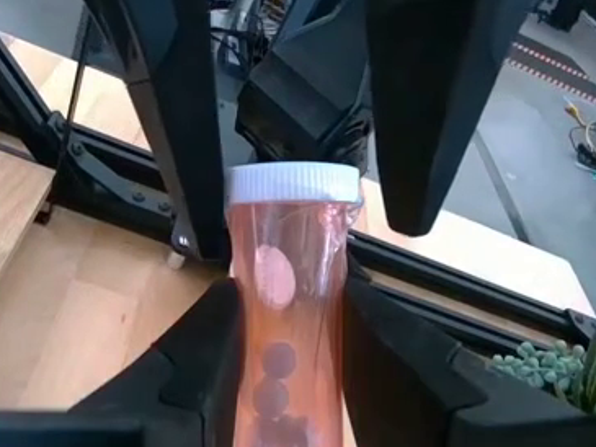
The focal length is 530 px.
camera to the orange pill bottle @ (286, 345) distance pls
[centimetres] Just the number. 9.4
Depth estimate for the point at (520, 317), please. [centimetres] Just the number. 51.9
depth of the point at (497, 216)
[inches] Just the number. 95.9
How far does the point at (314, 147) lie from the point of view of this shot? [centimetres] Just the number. 30.5
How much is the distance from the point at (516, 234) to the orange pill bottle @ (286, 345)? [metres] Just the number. 2.490
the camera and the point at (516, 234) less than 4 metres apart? Yep.
